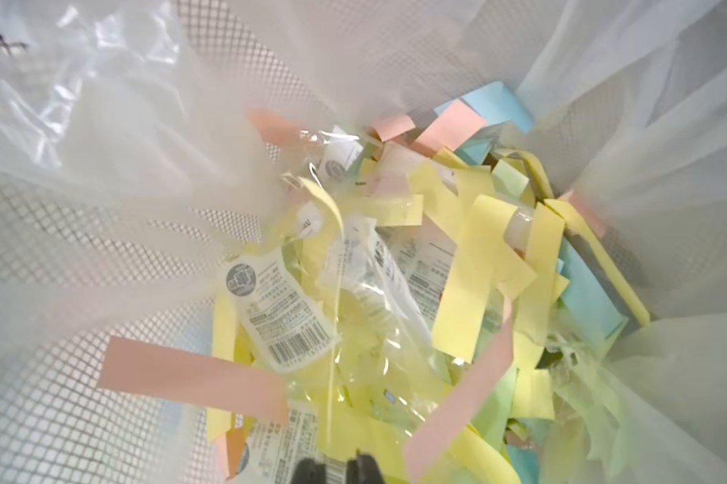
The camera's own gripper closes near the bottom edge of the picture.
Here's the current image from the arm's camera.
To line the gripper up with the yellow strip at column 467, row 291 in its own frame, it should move 2.4 inches to the right and 1.3 inches down.
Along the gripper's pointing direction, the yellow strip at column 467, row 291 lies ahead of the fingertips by 4.3 inches.
